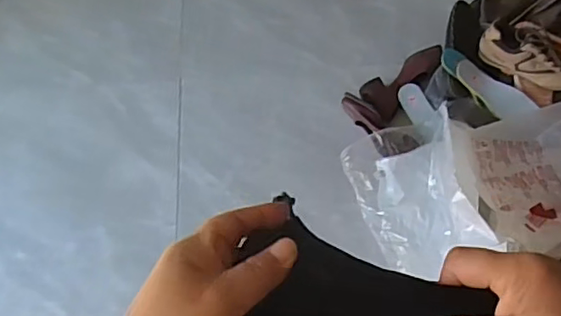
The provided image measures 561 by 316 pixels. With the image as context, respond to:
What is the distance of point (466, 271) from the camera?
0.994ft

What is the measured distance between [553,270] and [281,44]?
50.72 inches

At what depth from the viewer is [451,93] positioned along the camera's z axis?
52.28 inches

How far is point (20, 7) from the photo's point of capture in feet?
5.321

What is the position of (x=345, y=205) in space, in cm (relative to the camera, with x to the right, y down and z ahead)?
(14.9, 10.5, 129.0)

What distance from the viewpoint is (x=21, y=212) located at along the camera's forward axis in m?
1.373

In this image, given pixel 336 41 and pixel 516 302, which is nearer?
pixel 516 302

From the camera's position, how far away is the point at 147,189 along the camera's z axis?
138.8cm

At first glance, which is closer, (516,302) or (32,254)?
(516,302)

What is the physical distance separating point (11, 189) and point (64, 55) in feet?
1.204

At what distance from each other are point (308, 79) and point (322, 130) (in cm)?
15.2

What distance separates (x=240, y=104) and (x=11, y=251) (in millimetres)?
590

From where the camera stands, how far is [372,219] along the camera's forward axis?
49.05 inches

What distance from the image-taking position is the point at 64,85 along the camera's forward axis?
1499 mm

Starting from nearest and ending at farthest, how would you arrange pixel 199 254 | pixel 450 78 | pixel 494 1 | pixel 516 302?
pixel 516 302 → pixel 199 254 → pixel 450 78 → pixel 494 1

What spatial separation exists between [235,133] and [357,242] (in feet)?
1.325

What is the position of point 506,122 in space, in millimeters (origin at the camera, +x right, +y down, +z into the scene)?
(502, -79, 1231)

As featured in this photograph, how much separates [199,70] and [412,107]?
545mm

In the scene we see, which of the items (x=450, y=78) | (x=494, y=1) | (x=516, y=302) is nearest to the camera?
(x=516, y=302)

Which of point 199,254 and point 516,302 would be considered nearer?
point 516,302

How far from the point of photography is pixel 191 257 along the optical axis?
313 mm

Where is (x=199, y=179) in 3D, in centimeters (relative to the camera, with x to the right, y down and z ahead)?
(-17.9, 4.9, 138.3)

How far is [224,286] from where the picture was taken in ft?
0.977
